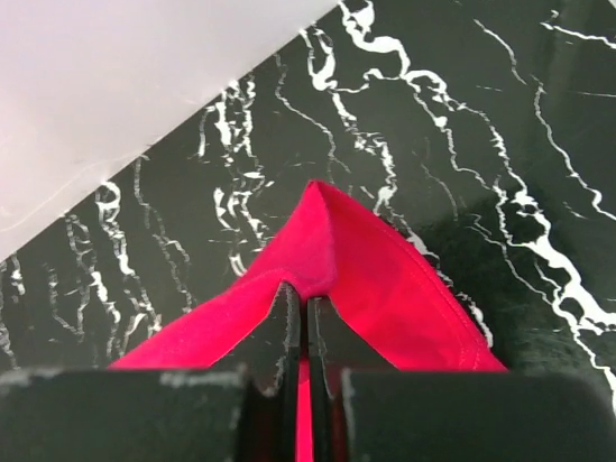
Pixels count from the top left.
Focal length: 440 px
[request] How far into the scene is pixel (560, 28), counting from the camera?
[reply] 0.257 m
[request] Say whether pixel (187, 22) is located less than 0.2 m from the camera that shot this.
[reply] no
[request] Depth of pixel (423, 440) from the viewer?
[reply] 0.031 m
